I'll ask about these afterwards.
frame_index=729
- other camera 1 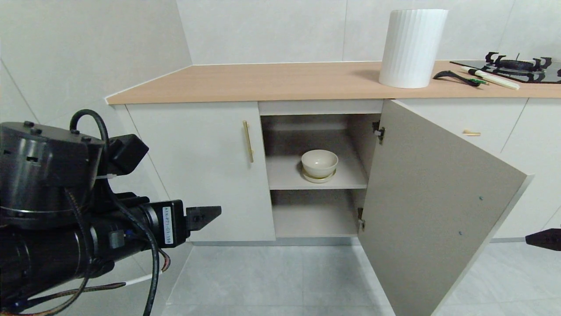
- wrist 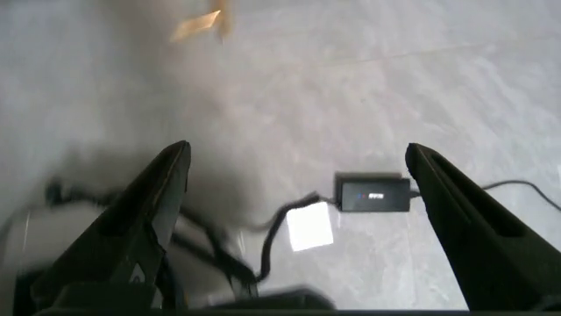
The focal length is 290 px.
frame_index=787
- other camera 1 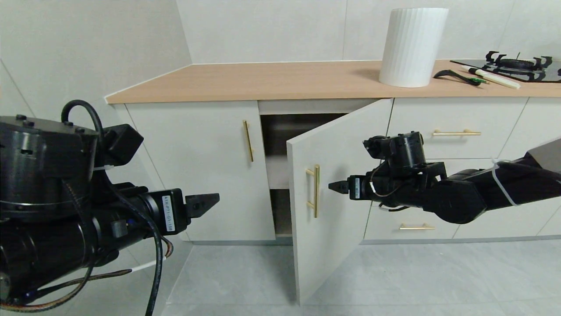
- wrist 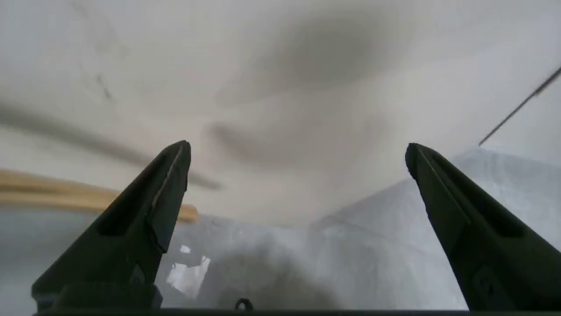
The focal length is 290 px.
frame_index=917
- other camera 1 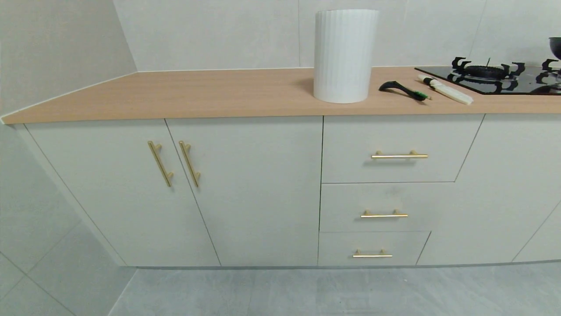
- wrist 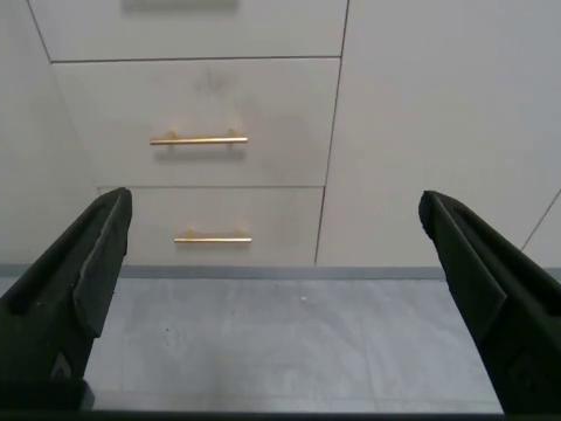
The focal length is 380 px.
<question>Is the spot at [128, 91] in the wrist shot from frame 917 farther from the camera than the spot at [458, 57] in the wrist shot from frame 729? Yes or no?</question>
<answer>No.</answer>
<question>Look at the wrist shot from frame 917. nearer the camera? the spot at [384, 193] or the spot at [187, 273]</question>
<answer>The spot at [384, 193].</answer>
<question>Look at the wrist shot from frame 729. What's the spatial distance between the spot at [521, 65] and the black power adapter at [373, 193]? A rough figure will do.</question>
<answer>Around 0.61m.</answer>
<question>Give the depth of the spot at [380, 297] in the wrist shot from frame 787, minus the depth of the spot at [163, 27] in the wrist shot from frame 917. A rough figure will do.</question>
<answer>0.12m.</answer>
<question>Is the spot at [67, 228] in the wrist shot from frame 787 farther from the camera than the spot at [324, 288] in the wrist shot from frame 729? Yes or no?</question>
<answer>No.</answer>
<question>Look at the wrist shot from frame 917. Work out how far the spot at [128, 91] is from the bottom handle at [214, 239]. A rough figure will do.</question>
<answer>Around 0.33m.</answer>
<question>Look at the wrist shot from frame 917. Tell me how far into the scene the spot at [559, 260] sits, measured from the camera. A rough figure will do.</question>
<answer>Around 0.90m.</answer>
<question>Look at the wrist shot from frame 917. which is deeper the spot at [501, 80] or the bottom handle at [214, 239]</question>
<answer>The bottom handle at [214, 239].</answer>
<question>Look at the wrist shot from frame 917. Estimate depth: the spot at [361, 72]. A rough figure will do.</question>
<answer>Around 0.55m.</answer>
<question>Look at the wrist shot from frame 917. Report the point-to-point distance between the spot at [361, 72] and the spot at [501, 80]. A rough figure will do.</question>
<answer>Around 0.20m.</answer>
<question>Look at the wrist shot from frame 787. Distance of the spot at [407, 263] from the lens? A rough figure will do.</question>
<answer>Around 0.62m.</answer>
